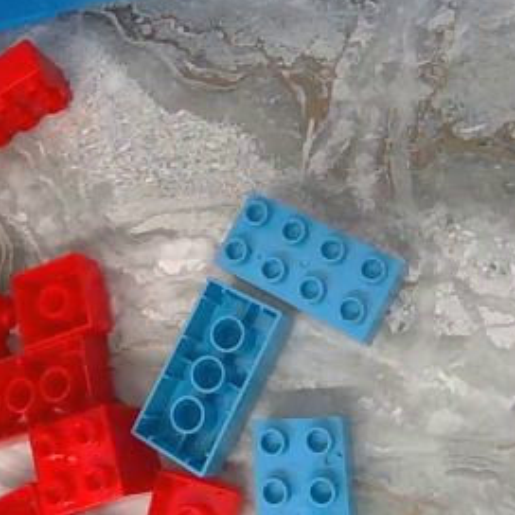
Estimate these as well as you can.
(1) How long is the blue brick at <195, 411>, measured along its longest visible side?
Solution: 6.4 centimeters.
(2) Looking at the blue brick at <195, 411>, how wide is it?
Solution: 3.5 centimeters.
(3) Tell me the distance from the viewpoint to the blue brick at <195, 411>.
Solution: 27.4 centimeters.
